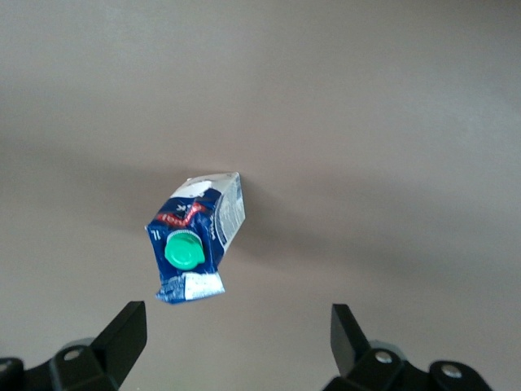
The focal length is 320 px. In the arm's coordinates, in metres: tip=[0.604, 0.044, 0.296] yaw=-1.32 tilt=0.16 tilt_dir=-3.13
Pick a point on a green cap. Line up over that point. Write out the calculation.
Green cap: pixel (183, 250)
Spot straight below the gripper: (260, 183)
Offset right in the picture ≈ -0.059 m
Offset up in the picture ≈ -0.013 m
Picture right, in the arm's axes = (cos(yaw), sin(yaw)) = (cos(-1.32), sin(-1.32)) = (0.248, -0.969)
Picture up, in the arm's axes = (-sin(yaw), cos(yaw)) = (0.969, 0.248)
Move = offset right * picture right + offset up * picture up = -0.059 * (0.248, -0.969) + (-0.013) * (0.969, 0.248) = (-0.027, 0.054) m
New position = tip + move = (0.604, 0.044) + (-0.027, 0.054) = (0.577, 0.098) m
Distance to move = sqrt((-0.027)^2 + 0.054^2) = 0.060 m
Lined up before the move (within 0.02 m)? 0.060 >= 0.02, so no
